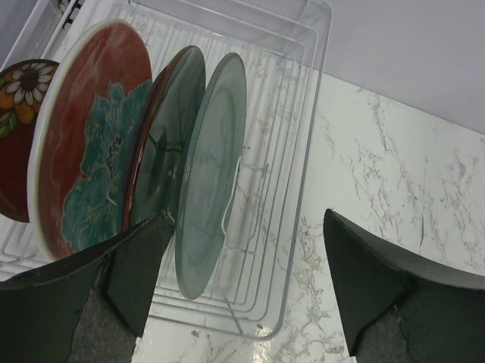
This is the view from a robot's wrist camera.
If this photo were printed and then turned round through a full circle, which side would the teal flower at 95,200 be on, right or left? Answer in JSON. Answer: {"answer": "left"}
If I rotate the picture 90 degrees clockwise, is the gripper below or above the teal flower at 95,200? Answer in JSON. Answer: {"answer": "below"}
